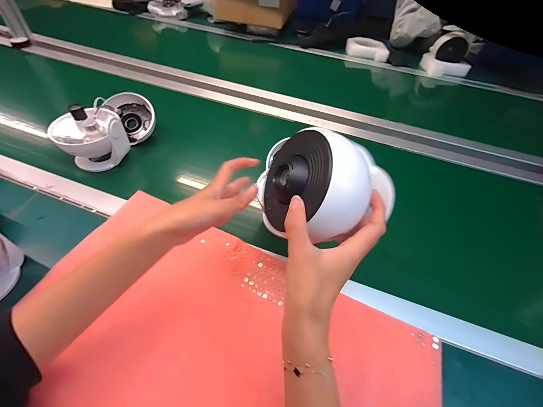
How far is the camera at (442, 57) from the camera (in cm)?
97.9
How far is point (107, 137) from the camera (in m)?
0.480
